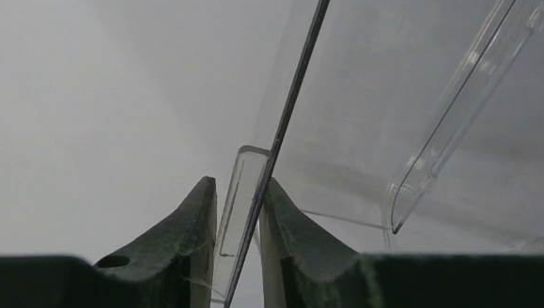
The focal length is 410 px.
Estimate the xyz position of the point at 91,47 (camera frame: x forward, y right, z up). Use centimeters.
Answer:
(35.7, -16.6, 9.8)

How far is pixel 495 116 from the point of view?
0.416 metres

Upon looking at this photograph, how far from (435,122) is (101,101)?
34.4cm

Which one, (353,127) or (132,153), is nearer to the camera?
(353,127)

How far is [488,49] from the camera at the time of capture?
35.9 centimetres

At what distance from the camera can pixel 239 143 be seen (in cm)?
44.7

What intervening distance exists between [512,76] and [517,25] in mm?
54

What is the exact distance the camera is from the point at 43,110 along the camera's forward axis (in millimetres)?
420

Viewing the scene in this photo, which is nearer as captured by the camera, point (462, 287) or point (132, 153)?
point (462, 287)

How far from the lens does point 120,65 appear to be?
1.215 feet

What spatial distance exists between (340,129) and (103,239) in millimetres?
427

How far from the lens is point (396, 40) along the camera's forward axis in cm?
35.4

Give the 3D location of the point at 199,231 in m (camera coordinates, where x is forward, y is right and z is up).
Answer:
(0.095, -0.017, -0.018)

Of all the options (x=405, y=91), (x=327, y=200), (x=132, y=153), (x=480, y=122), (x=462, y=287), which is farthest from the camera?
(x=327, y=200)

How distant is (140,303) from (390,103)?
388 millimetres

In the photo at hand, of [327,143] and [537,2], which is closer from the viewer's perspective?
[537,2]

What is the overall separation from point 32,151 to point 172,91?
217 mm

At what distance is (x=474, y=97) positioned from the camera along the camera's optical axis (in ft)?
1.305

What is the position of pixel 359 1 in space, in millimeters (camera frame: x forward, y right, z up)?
(325, 69, 122)

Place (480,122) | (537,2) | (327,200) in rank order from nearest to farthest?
(537,2)
(480,122)
(327,200)

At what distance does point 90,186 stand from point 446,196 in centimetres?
45.2

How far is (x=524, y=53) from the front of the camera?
1.186 ft

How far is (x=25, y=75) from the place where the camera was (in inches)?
15.07
